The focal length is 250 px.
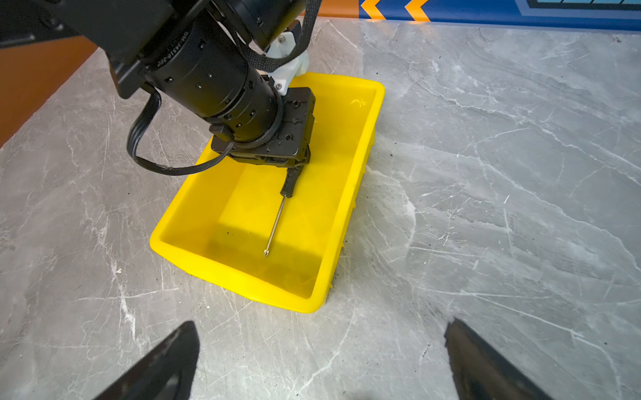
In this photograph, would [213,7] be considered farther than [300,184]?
No

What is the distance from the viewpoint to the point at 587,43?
35.8 cm

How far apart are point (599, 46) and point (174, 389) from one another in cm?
58.9

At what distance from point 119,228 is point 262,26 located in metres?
0.34

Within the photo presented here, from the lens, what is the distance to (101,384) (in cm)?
27.0

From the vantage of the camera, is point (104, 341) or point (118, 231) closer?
point (104, 341)

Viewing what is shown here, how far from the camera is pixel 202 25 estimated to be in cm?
14.4

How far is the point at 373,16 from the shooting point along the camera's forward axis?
490 millimetres

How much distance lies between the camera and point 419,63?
395 millimetres

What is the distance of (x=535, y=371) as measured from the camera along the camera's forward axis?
0.22m

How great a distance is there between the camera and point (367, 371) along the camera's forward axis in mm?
237

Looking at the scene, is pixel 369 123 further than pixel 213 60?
Yes

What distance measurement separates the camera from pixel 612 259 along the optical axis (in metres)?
0.24

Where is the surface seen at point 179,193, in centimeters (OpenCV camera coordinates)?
(-14.7, -0.7, 26.4)

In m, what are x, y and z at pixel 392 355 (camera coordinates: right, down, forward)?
(0.069, 0.137, 0.239)

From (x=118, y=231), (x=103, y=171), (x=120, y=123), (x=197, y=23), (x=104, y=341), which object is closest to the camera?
(x=197, y=23)

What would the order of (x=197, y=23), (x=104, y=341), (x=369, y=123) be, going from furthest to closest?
(x=104, y=341) > (x=369, y=123) > (x=197, y=23)

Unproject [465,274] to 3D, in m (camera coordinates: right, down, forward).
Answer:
(0.150, 0.071, 0.258)

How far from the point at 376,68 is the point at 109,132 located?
18.60 inches

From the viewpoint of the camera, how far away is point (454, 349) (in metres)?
0.09

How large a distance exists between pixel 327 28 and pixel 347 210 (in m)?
0.40

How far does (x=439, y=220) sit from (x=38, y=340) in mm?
488

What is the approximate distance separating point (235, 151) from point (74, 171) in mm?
361
